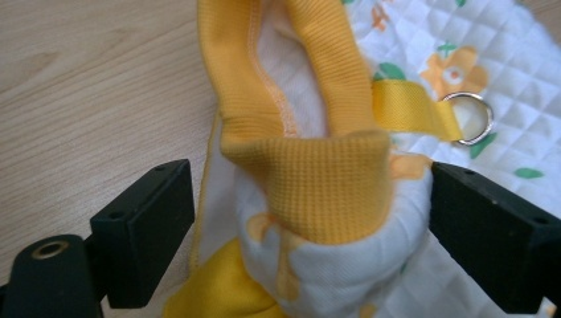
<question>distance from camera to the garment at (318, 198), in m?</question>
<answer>0.063 m</answer>
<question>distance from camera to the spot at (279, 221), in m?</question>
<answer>0.068 m</answer>
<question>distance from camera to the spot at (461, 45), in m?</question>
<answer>0.132 m</answer>
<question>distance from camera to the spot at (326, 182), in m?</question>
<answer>0.062 m</answer>
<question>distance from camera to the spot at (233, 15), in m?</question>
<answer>0.110 m</answer>
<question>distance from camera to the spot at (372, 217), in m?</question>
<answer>0.064 m</answer>
